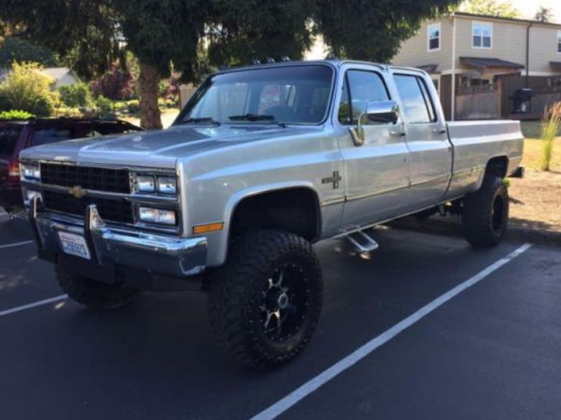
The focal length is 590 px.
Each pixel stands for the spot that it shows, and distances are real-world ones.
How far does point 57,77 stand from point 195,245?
223 feet

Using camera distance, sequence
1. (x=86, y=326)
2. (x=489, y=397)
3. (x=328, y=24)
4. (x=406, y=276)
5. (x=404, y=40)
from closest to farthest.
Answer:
(x=489, y=397)
(x=86, y=326)
(x=406, y=276)
(x=328, y=24)
(x=404, y=40)

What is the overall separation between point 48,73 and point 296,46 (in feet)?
213

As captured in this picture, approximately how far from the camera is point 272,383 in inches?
151

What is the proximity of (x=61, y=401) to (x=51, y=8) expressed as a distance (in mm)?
7962

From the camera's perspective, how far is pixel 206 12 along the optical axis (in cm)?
904

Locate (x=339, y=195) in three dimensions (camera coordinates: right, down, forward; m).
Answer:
(0.46, -0.11, 4.56)

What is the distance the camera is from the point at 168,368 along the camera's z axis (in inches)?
160

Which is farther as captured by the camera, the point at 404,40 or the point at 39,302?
the point at 404,40

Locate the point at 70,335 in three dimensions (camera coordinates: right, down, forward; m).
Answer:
(-1.67, 1.00, 4.68)

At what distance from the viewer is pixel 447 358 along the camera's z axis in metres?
4.18

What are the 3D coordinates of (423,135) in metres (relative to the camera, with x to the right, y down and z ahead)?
(1.40, -0.74, 5.80)

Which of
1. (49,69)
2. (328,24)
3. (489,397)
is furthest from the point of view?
(49,69)

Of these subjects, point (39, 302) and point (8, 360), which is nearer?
point (8, 360)

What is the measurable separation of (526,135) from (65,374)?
19781mm

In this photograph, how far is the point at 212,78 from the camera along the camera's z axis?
5.58 m

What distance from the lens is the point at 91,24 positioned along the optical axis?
11.0 meters

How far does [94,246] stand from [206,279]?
2.45 feet

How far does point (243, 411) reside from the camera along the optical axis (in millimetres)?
3483

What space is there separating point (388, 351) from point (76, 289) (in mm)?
2619

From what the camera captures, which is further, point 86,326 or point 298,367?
point 86,326

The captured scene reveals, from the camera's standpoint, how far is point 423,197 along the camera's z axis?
5.90m

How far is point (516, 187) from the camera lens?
10.9 metres
